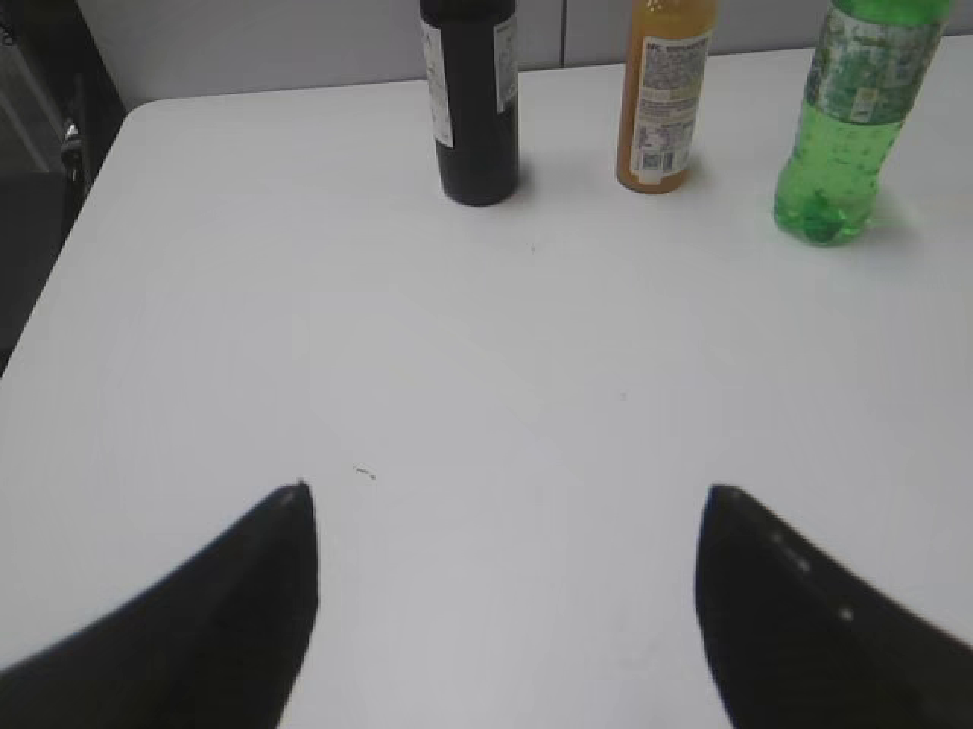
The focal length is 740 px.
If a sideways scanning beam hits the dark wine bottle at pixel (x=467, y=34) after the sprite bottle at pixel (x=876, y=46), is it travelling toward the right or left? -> left
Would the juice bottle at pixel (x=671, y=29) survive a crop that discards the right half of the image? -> no
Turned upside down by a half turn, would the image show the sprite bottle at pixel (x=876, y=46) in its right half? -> no
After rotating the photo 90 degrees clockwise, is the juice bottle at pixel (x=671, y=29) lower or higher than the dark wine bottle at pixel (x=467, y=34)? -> lower
